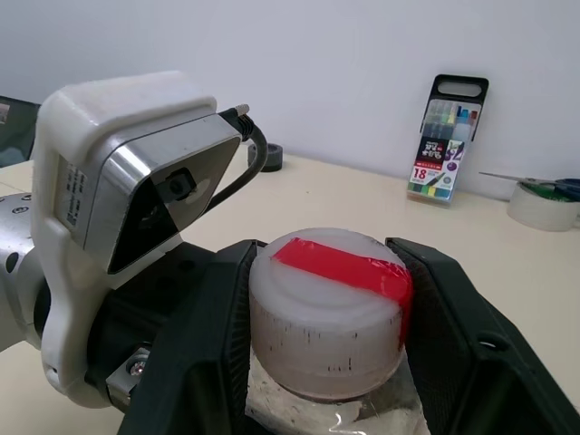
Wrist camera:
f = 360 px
- Which is the more faraway one, the point at [505, 112] or the point at [77, 327]?
= point at [505, 112]
- In this picture, how far from the camera is the white cap (cm)? Round it. Number only. Write can't see it for anything that's not in the picture.
= 7
